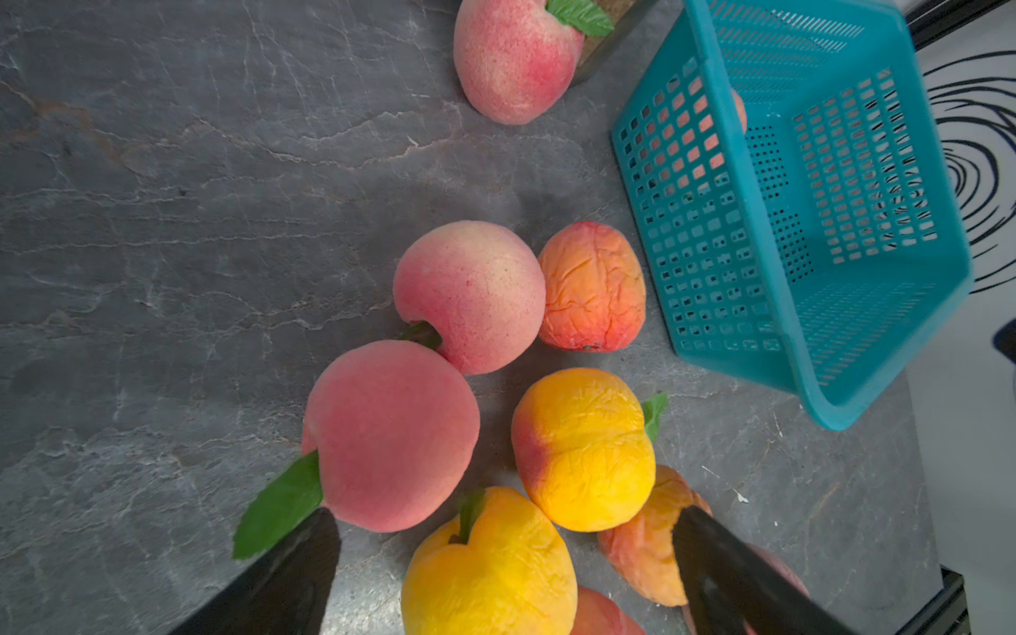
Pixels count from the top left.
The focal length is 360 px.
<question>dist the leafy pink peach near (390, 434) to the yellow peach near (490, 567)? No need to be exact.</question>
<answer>Approx. 7 cm</answer>
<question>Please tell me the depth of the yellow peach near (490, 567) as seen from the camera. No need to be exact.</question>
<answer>Approx. 14 cm</answer>
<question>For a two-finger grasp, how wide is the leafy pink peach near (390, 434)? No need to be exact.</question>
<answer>Approx. 7 cm</answer>
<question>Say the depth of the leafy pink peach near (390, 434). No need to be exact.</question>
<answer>Approx. 12 cm</answer>
